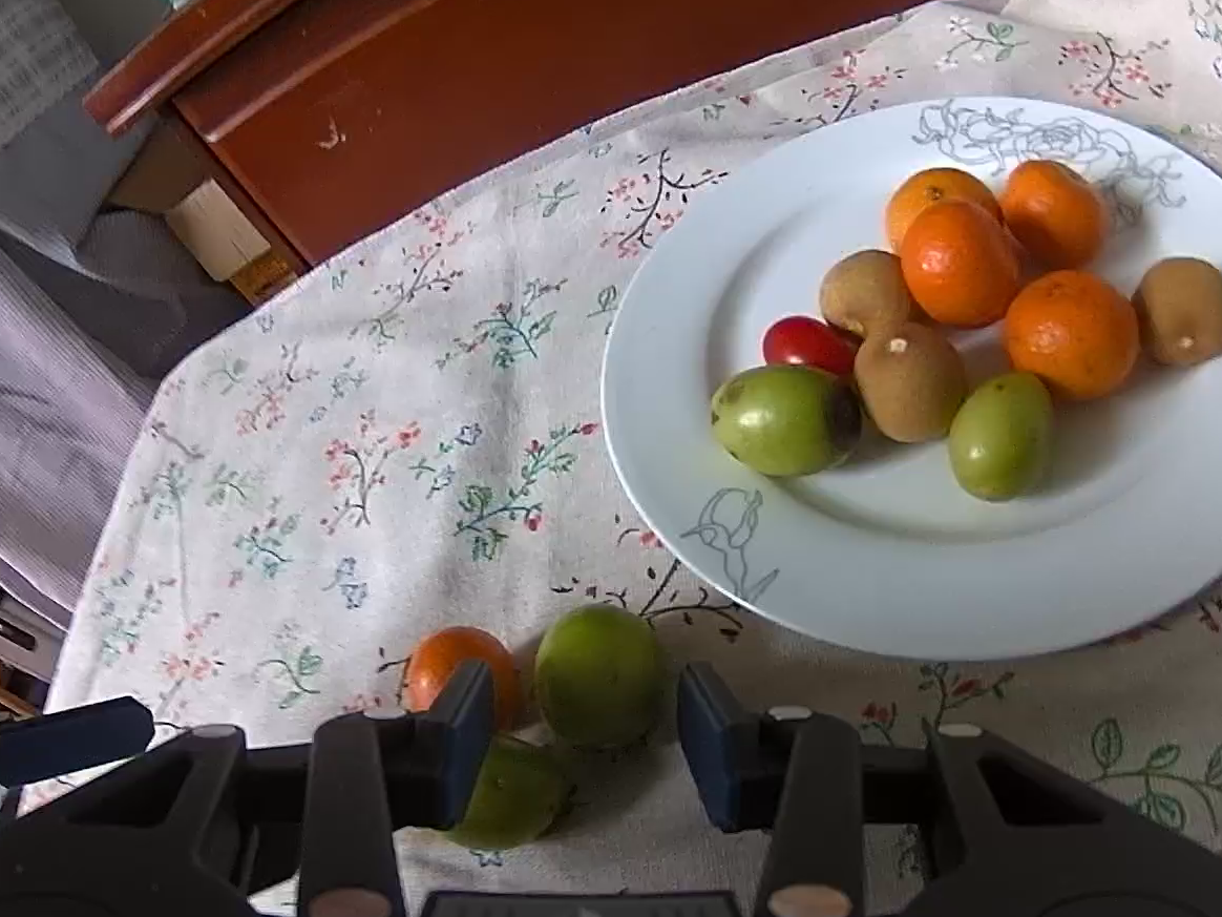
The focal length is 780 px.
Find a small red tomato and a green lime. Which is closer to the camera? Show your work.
Small red tomato: pixel (801, 340), depth ≈ 19.3 cm
Green lime: pixel (597, 659), depth ≈ 15.4 cm
Depths: 15.4 < 19.3
Answer: green lime
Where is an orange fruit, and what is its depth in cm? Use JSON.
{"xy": [1070, 331], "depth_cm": 14.8}
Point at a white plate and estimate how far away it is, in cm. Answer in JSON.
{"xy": [1168, 474], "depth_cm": 13.8}
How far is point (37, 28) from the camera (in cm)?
44.6
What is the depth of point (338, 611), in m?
0.25
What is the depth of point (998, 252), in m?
0.16
